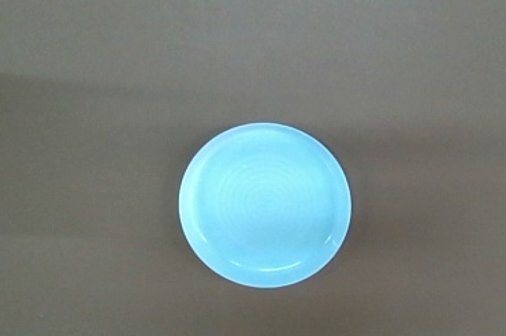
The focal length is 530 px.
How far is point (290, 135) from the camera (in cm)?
55.4
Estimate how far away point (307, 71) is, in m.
0.543
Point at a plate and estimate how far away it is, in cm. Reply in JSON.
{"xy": [264, 197], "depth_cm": 57.7}
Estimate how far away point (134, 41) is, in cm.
53.8
